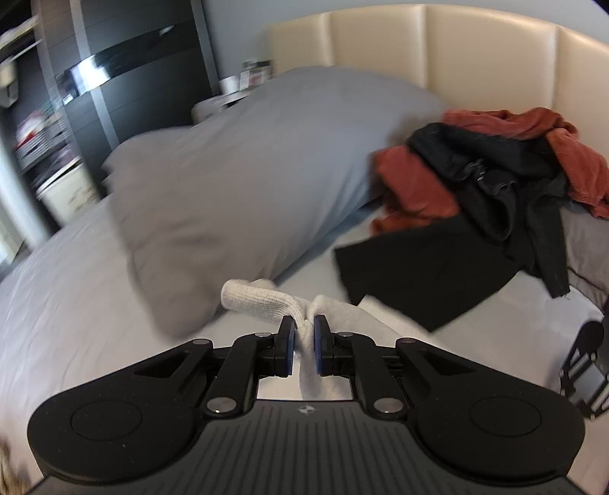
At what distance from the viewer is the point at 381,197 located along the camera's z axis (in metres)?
0.67

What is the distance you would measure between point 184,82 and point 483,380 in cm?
235.4

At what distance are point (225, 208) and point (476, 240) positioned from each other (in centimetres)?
48.7

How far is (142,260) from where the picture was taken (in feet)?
1.71

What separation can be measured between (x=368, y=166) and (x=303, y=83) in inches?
18.14

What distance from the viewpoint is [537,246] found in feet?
1.36

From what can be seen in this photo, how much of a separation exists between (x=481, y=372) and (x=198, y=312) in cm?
46.6

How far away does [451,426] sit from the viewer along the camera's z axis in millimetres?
50

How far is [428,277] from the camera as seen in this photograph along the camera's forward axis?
1.501ft

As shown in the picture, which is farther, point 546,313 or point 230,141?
point 230,141

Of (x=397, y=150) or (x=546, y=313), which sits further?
(x=397, y=150)

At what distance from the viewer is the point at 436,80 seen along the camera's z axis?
76.2 centimetres

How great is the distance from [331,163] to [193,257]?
0.32 m

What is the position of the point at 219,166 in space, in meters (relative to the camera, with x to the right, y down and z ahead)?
(-0.189, -0.191, 0.577)

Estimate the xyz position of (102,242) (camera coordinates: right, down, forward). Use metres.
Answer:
(-0.663, -0.037, 0.755)

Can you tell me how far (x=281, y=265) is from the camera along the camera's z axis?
521 mm

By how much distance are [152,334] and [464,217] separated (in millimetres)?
652

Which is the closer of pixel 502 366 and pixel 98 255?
pixel 502 366

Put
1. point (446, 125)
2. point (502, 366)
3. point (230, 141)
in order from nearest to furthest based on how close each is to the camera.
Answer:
point (502, 366), point (446, 125), point (230, 141)

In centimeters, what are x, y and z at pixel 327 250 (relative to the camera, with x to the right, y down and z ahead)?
(4.3, -0.7, 56.8)

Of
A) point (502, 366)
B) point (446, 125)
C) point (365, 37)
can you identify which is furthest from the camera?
point (365, 37)

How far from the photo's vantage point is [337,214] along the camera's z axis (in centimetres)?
56.3

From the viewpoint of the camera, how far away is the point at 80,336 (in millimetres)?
481
